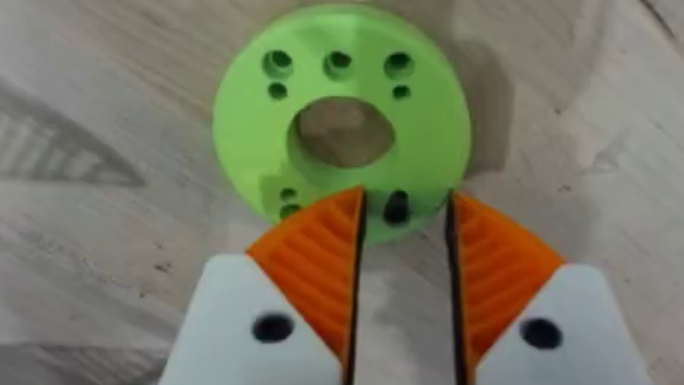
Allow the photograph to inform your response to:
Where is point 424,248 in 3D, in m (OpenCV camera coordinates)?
(0.036, 0.024, 0.231)

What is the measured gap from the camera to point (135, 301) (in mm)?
260

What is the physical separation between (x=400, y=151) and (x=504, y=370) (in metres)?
0.108

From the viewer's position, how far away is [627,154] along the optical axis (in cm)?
20.0

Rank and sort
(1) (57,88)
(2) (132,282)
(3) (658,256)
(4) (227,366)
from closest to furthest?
(4) (227,366), (1) (57,88), (3) (658,256), (2) (132,282)

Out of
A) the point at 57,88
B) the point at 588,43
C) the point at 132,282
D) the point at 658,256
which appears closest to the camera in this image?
the point at 588,43

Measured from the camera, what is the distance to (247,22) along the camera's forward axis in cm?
18.5

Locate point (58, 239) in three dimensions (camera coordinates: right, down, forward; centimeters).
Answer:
(-12.0, 2.0, 24.3)

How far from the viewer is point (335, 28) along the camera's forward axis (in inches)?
7.30

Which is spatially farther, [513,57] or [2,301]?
[2,301]

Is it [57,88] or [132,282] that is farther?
[132,282]

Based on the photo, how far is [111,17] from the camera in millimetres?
189

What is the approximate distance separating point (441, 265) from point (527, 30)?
4.18 inches

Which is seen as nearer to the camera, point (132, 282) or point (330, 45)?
point (330, 45)

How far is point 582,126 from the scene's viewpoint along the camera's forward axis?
196mm

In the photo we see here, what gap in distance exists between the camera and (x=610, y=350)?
0.358 feet

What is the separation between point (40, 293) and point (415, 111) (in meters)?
0.192

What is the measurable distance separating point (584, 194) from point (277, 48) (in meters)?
0.132

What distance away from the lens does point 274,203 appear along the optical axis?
0.214 metres

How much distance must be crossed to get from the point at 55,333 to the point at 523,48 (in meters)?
0.250

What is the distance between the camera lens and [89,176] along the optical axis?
0.735 ft

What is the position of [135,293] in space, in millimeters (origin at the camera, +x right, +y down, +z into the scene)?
(-93, 46, 257)

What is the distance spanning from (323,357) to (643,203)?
16.4cm
